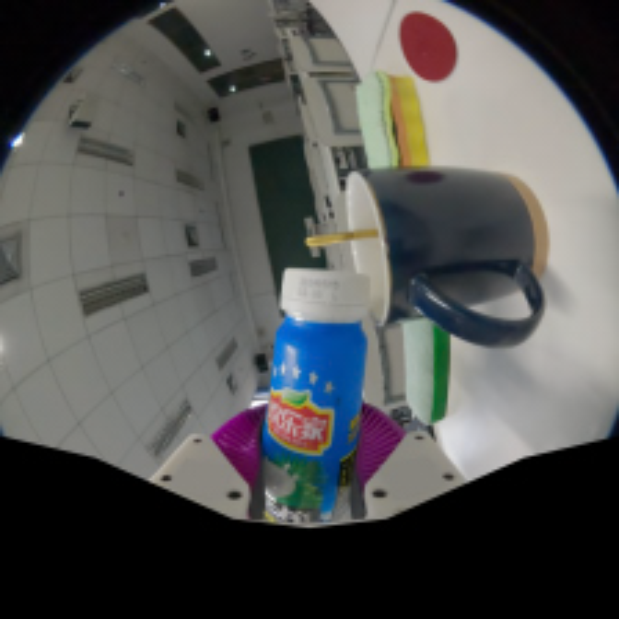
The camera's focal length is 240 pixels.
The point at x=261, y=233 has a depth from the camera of 5.716 m.
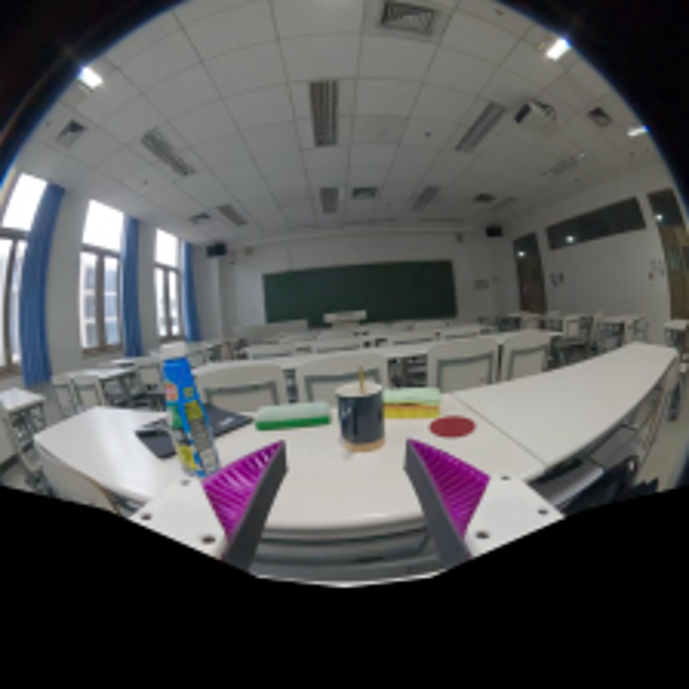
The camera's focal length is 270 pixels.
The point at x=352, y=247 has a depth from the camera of 6.219 m.
